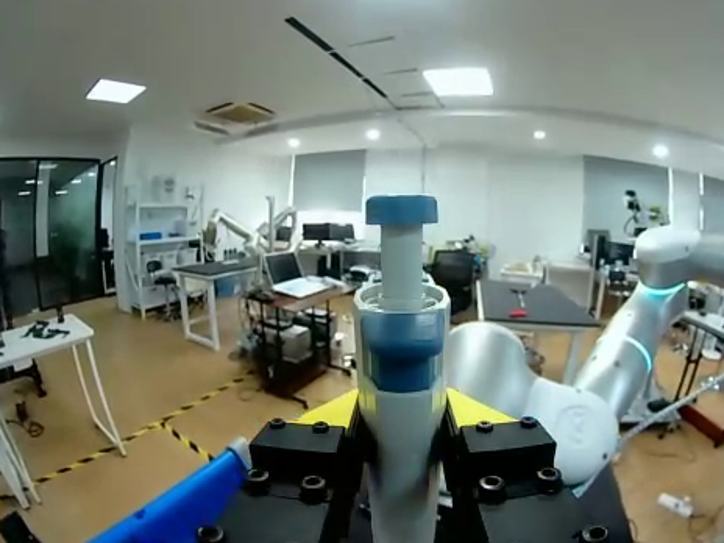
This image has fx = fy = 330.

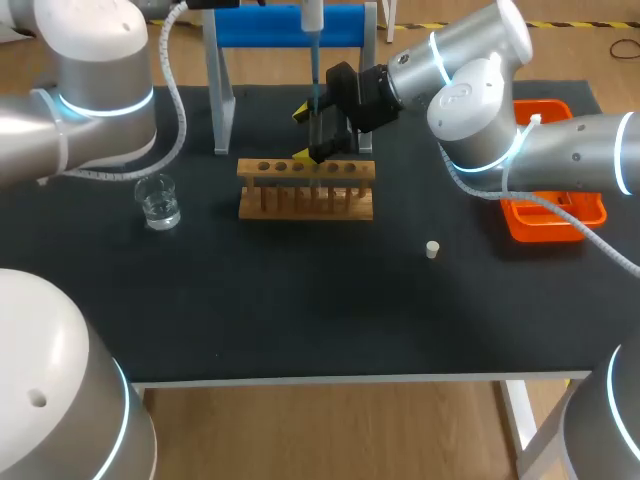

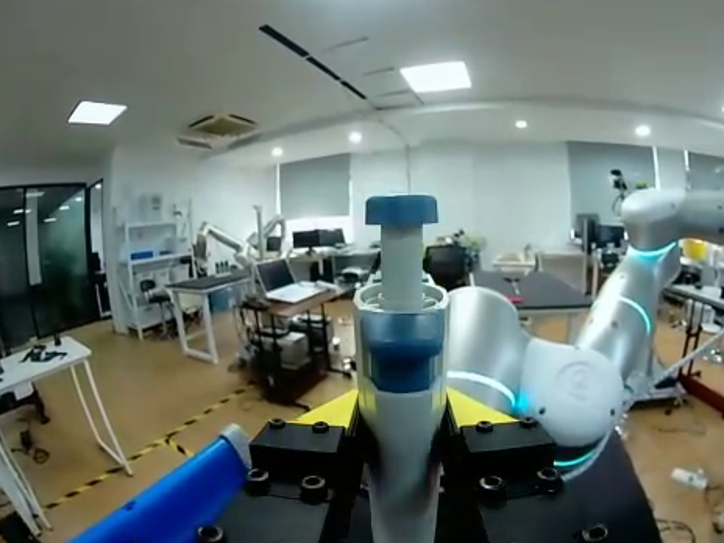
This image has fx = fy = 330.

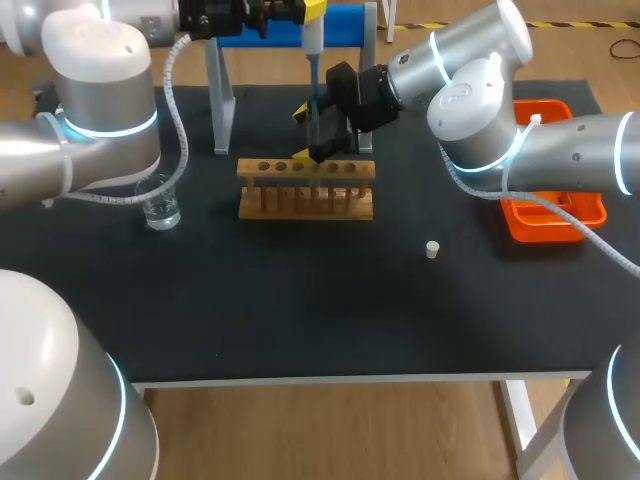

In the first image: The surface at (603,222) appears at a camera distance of 13.7ft.
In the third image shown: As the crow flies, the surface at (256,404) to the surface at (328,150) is 14.6ft.
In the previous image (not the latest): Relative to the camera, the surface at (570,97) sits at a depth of 9.0ft.
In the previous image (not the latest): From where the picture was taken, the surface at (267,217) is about 21.0ft away.
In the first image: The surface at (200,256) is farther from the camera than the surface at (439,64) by 7.3ft.
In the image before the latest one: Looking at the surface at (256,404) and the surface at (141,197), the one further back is the surface at (141,197).
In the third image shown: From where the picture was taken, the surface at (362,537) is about 1.3ft away.
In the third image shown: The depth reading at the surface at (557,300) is 5.5ft.
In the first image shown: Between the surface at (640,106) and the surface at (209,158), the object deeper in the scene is the surface at (209,158).
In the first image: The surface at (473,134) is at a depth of 13.7ft.
